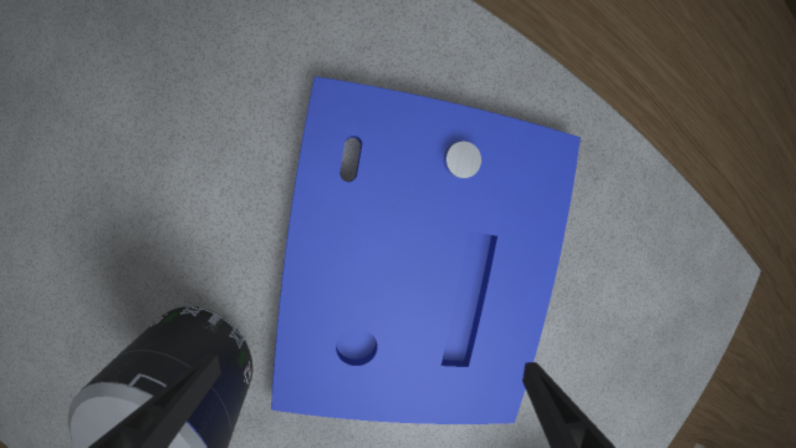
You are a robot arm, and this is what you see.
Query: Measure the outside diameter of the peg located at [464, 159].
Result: Around 2 cm.
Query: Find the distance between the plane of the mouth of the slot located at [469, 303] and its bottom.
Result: Around 1 cm.
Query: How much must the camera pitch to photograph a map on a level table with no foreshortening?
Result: Around 11°.
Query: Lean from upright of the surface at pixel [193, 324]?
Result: Around 0°.
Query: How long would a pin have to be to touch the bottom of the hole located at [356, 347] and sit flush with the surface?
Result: Around 1 cm.
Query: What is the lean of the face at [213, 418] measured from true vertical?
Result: Around 0°.
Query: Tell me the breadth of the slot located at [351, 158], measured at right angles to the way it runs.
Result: Around 1 cm.
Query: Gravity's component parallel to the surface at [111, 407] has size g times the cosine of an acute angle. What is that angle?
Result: Around 90°.
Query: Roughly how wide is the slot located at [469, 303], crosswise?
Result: Around 2 cm.
